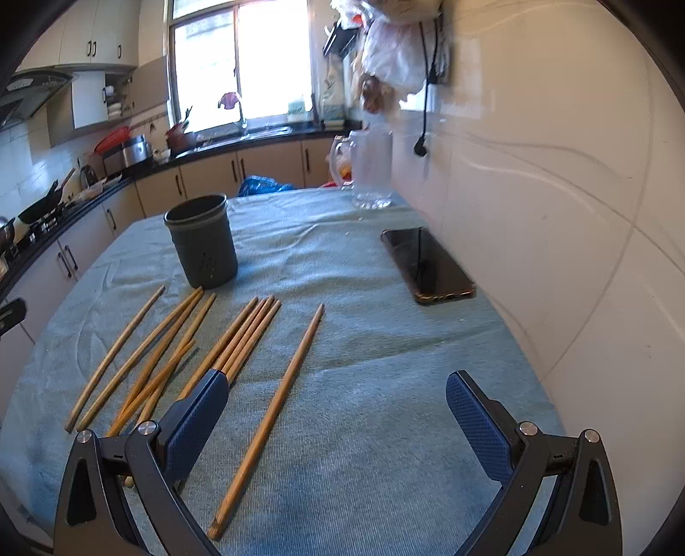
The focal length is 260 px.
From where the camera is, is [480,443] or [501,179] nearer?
[480,443]

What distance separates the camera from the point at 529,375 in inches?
7.61

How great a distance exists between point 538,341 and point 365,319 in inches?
12.06

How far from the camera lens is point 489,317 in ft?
0.838

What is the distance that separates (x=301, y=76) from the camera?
4.697ft

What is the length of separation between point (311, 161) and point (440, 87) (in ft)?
3.303

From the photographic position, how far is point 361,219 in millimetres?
446

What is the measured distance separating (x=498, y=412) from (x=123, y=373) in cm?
31.1

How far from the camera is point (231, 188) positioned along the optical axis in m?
1.356

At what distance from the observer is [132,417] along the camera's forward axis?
166mm

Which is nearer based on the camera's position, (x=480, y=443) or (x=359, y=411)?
(x=480, y=443)

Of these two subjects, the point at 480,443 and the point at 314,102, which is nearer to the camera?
the point at 480,443

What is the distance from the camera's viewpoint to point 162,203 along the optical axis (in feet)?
4.311

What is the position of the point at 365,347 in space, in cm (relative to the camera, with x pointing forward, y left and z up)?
(23.6, -2.6, -4.7)

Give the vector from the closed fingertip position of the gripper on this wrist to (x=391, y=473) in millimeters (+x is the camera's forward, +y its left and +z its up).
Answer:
(18, -36, -85)

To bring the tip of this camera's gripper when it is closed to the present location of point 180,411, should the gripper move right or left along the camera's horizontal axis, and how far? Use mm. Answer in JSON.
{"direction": "left", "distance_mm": 58}

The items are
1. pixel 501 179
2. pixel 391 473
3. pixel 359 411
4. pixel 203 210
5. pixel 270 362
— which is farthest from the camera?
pixel 501 179

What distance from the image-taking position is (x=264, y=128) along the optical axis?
5.067 feet

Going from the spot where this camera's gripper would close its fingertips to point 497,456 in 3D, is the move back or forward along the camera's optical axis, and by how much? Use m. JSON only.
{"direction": "back", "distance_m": 0.068}

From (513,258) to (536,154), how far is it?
18.5 cm

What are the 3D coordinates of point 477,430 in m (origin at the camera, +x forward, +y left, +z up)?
(0.078, -0.052, -0.050)

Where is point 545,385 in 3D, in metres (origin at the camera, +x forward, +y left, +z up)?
(0.305, -0.333, -0.144)

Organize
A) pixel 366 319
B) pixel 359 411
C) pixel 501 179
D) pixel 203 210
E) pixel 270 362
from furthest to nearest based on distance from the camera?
pixel 501 179
pixel 203 210
pixel 366 319
pixel 270 362
pixel 359 411

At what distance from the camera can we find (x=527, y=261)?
0.340 metres

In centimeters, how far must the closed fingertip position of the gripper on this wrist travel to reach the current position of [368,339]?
11.7

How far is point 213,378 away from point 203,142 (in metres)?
2.112

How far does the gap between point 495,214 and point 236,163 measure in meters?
1.363
